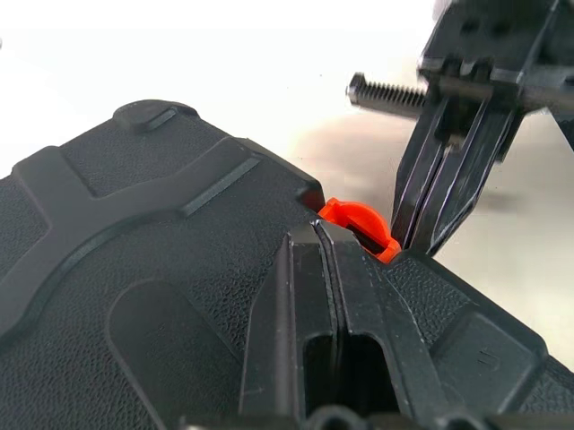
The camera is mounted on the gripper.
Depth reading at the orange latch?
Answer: In camera coordinates, the orange latch has a depth of 0.126 metres.
